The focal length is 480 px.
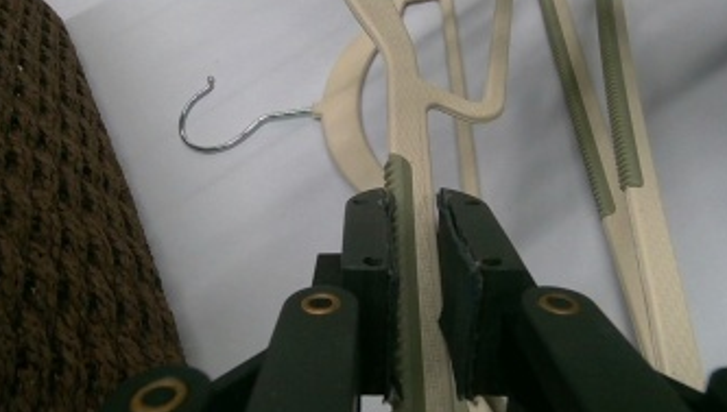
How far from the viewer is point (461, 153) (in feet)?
0.702

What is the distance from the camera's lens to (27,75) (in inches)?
8.22

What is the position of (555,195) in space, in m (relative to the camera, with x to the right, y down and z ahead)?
(0.080, -0.005, 0.196)

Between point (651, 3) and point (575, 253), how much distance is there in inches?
5.59

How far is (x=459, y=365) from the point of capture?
0.081m

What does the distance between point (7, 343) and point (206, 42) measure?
0.724 ft

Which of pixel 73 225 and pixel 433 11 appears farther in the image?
pixel 433 11

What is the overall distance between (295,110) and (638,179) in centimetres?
16.3

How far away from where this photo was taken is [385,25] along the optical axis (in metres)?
0.120

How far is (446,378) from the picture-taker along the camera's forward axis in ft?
0.278

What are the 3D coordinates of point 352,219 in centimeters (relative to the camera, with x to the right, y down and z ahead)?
(-0.2, 0.2, 9.1)

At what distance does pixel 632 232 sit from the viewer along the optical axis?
0.595 ft

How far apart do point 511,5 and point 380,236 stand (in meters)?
0.213

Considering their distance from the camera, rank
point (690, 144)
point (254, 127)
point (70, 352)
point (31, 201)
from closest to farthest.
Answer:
point (70, 352) → point (31, 201) → point (690, 144) → point (254, 127)

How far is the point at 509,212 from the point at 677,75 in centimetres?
10.1

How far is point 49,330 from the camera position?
13.2cm

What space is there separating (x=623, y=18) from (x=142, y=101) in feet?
0.863

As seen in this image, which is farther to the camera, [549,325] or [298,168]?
[298,168]

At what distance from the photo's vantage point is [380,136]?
0.751 feet

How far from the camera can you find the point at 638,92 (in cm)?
21.0

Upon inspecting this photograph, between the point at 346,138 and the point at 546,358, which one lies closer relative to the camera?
the point at 546,358

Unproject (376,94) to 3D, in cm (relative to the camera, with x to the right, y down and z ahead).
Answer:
(0.7, -5.7, 24.2)

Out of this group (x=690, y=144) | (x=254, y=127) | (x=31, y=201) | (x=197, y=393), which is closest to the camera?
(x=197, y=393)
